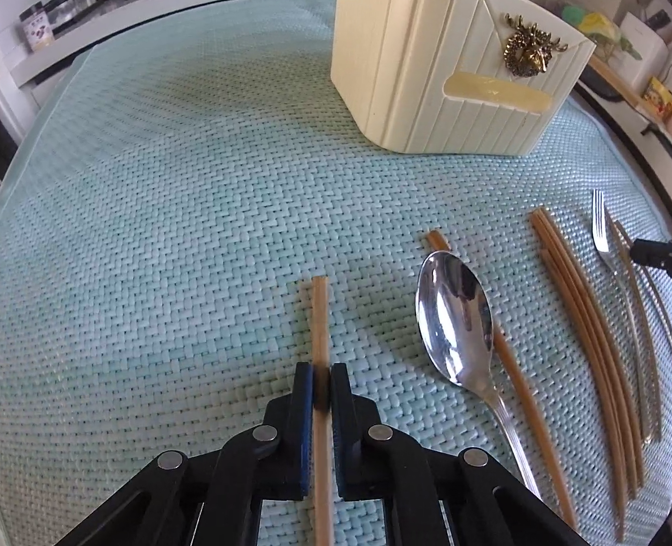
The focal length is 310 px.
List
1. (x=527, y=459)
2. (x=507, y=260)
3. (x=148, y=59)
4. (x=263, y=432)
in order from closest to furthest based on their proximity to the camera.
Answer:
(x=263, y=432) < (x=527, y=459) < (x=507, y=260) < (x=148, y=59)

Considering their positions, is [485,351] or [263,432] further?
[485,351]

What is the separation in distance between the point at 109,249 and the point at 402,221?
16.6cm

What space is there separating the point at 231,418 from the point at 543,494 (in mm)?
164

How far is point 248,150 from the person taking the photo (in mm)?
180

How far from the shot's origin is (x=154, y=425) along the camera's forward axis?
0.105 m

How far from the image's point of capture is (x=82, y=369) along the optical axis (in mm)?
110

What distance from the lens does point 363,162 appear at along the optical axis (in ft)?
0.600

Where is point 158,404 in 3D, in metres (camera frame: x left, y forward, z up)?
(0.078, 0.110, -0.057)

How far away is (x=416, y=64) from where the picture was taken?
129 mm

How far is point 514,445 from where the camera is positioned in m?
0.112

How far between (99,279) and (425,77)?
0.206 m

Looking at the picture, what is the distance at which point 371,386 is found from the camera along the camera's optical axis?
4.89 inches

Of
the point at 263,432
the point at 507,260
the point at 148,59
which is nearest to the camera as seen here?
the point at 263,432

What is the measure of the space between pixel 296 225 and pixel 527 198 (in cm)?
16.3

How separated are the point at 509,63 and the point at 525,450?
0.672ft

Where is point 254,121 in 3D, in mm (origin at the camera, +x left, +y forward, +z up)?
(55, 192, 107)

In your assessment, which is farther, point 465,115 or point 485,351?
point 465,115

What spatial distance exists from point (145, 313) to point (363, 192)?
0.132 meters

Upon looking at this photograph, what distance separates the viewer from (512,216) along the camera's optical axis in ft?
0.570

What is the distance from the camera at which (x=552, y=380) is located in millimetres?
129

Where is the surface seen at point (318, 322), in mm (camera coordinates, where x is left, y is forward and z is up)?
(8, 132, -21)
